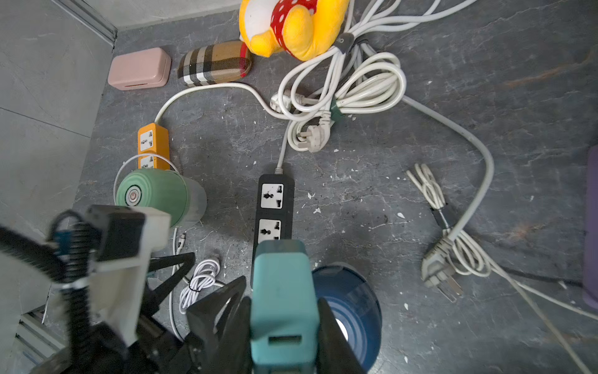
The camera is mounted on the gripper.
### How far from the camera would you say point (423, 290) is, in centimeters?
25.9cm

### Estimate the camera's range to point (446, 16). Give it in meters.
0.298m

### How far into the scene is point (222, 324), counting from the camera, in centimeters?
18.9cm

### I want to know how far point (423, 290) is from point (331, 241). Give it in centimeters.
12.3cm

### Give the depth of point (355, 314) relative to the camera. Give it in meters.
0.178m

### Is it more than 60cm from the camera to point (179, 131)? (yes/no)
No

